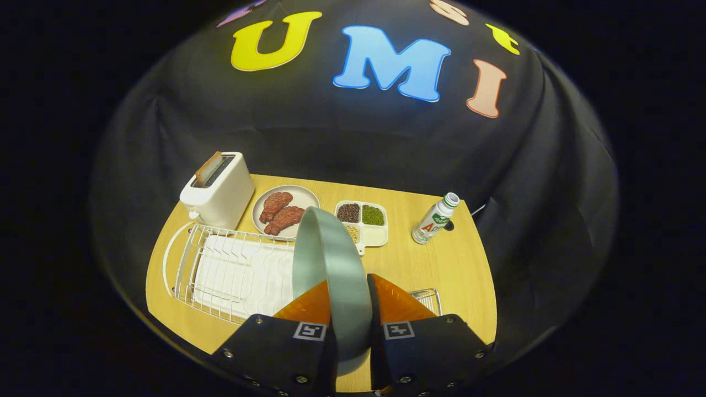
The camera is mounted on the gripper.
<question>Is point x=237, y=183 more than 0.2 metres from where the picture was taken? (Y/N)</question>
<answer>Y</answer>
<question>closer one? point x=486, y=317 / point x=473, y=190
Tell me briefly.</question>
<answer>Between point x=486, y=317 and point x=473, y=190, the one more in the foreground is point x=486, y=317.</answer>
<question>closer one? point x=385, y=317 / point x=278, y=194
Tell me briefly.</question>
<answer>Measured from the camera, the closer of point x=385, y=317 and point x=278, y=194 is point x=385, y=317.</answer>
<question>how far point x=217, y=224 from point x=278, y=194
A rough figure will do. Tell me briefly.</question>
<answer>The Euclidean distance from point x=217, y=224 to point x=278, y=194 measures 0.22 metres.</answer>
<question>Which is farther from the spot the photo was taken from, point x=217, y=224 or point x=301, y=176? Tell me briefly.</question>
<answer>Of point x=217, y=224 and point x=301, y=176, the more distant from the viewpoint is point x=301, y=176.</answer>
